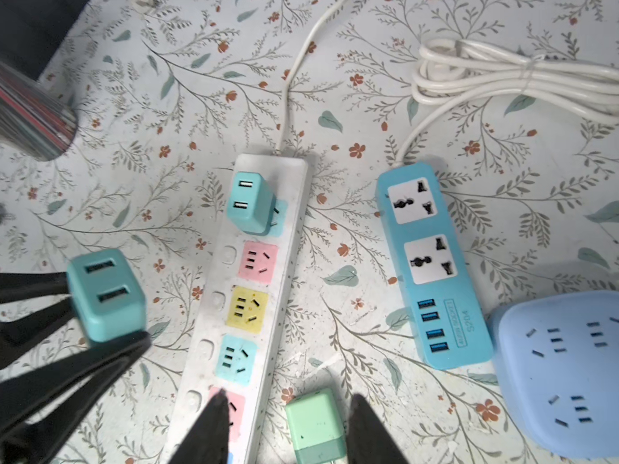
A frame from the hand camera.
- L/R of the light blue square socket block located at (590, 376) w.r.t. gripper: right
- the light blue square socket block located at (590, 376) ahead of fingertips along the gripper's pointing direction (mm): 80
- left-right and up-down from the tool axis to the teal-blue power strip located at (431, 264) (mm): right by 120, then down by 41
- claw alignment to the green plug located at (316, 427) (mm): right by 25, then down by 151
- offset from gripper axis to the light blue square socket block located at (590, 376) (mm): right by 209, then down by 84
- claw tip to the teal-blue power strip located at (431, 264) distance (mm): 195
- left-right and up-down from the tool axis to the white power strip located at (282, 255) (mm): left by 2, then down by 52
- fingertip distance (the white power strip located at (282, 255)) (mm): 189
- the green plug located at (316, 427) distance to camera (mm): 244
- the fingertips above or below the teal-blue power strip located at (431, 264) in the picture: below
